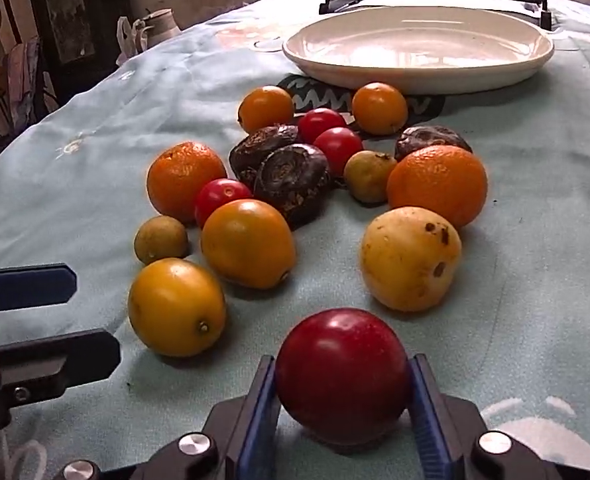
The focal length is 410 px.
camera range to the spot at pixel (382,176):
19 cm
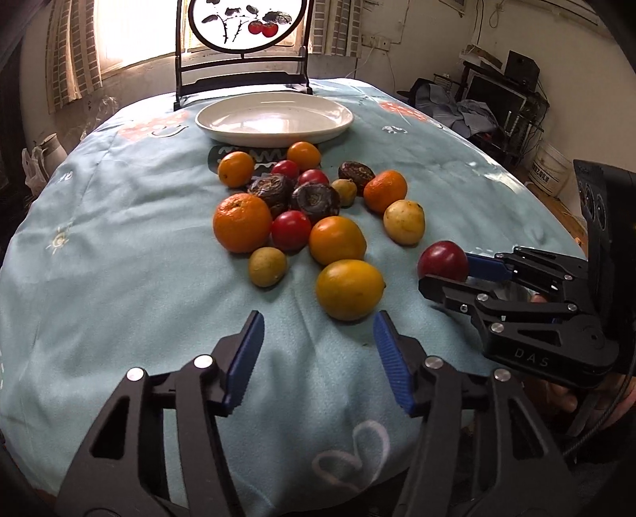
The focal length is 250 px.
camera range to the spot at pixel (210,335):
13 cm
